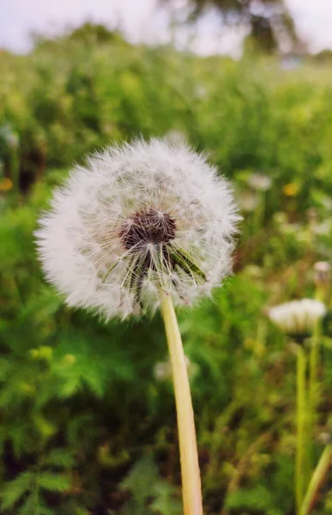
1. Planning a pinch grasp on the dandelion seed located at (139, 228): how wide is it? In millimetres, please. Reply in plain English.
The real width of the dandelion seed located at (139, 228) is roughly 50 mm.
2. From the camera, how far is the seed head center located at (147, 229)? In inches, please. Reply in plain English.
Seen from the camera, the seed head center located at (147, 229) lies at a depth of 7.1 in.
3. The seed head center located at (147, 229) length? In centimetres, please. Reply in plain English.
Physically, the seed head center located at (147, 229) is about 1.4 cm in length.
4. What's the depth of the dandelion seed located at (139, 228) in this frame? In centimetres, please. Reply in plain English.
Measured from the camera, the dandelion seed located at (139, 228) is 18.3 cm away.
